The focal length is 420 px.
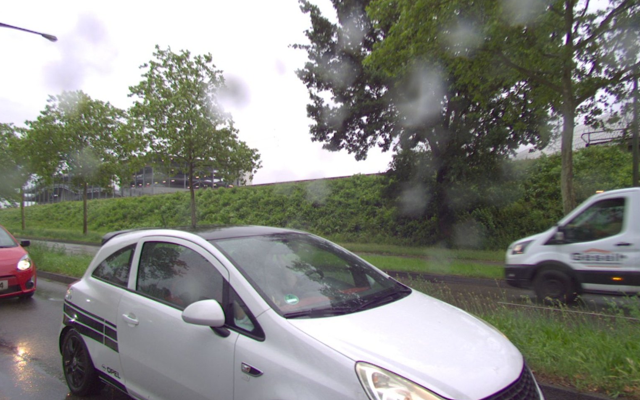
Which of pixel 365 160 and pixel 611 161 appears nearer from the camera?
pixel 365 160

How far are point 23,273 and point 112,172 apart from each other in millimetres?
24887

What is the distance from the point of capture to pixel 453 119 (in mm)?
21049

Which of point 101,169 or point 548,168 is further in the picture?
point 101,169

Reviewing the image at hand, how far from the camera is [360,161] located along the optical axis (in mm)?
24068

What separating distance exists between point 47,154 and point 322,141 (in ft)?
70.0

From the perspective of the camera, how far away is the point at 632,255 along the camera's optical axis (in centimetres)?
737

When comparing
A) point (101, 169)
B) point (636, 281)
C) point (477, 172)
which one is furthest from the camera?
point (101, 169)

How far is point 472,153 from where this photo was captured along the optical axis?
25251mm

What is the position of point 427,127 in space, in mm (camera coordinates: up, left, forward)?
(3405, -5232, 20737)

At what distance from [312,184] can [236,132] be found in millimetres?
20984

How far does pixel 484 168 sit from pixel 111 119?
88.3 ft

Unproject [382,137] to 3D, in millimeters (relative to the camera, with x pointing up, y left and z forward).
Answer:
(3150, -3230, 21960)

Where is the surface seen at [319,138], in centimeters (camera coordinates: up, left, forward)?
(359, 3, 2520)

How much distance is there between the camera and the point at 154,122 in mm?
23870

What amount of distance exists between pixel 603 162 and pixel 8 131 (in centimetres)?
5222

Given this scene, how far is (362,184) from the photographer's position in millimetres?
37154

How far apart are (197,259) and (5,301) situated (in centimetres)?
530

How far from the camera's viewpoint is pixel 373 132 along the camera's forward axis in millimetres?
21083

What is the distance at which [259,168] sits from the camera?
1021 inches

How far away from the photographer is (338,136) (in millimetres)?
26422

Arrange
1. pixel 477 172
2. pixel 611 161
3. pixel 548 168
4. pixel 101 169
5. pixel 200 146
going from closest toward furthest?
pixel 200 146, pixel 477 172, pixel 611 161, pixel 548 168, pixel 101 169

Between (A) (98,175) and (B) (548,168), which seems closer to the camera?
(B) (548,168)
